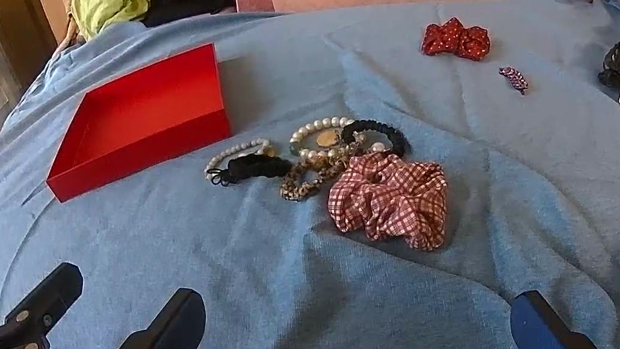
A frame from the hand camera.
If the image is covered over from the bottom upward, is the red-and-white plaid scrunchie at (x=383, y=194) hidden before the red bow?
yes
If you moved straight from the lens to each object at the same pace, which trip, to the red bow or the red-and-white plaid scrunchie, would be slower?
the red bow
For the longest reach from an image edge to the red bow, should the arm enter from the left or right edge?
left
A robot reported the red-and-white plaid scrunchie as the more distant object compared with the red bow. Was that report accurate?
no
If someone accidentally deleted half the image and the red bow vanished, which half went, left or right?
right
